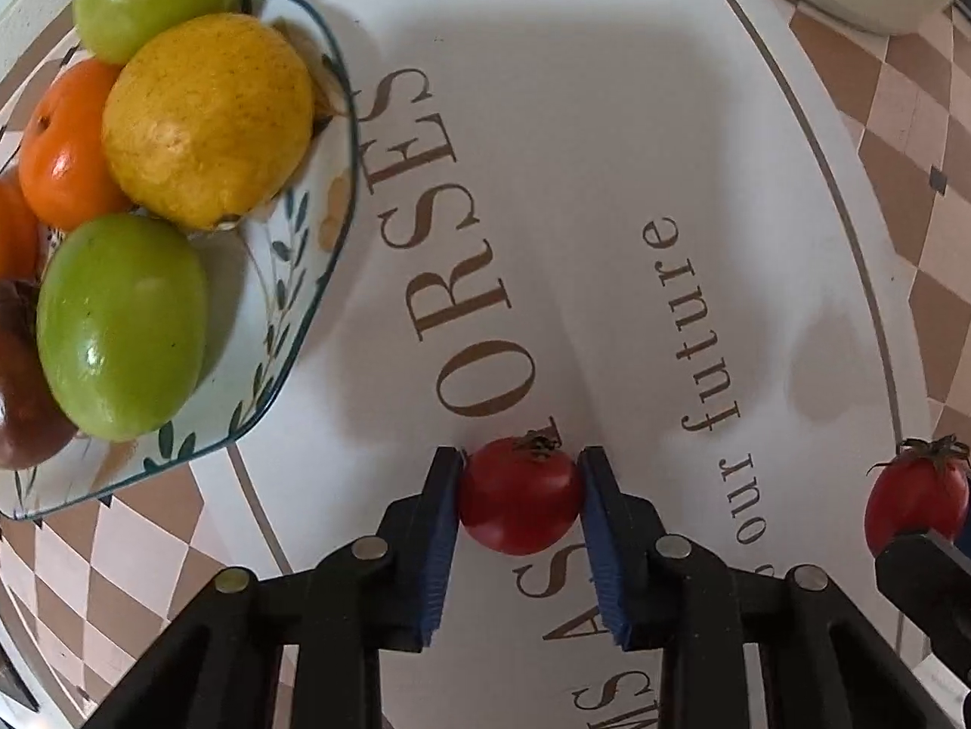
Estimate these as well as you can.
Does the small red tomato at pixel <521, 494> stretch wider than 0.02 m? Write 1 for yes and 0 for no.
1

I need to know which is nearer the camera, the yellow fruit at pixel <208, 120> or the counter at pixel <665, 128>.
The yellow fruit

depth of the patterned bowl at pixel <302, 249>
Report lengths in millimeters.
About 118 mm

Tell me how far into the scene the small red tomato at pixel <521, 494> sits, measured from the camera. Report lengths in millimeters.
About 106 mm

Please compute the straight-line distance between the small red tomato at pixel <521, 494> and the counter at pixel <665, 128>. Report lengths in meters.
About 0.121 m

